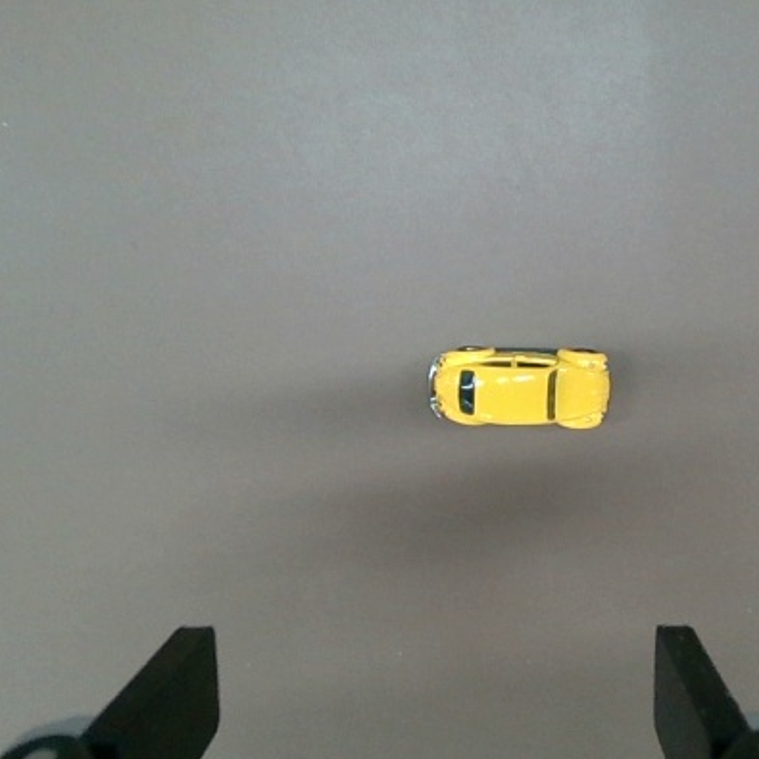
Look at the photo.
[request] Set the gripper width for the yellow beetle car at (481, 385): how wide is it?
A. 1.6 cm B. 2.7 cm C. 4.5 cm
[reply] C.
